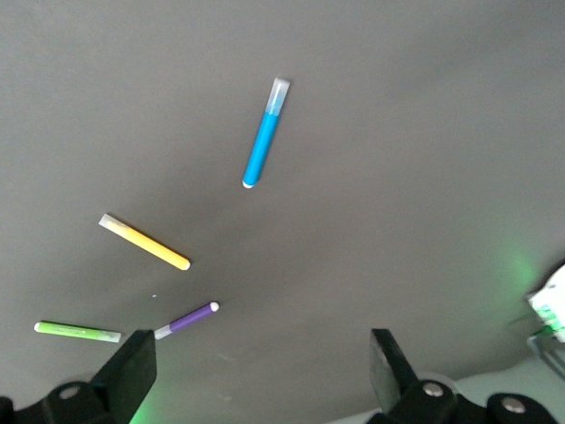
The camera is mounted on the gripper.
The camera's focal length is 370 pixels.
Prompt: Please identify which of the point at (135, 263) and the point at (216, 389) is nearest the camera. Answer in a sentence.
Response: The point at (135, 263) sits closer.

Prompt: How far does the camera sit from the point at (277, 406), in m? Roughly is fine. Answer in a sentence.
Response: Its depth is about 0.79 meters.

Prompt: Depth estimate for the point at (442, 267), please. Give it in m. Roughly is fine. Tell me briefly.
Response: Depth: 0.55 meters.

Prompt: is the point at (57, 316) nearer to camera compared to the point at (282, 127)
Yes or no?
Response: no

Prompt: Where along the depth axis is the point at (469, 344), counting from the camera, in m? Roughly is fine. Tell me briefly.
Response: Somewhere near 0.68 meters.

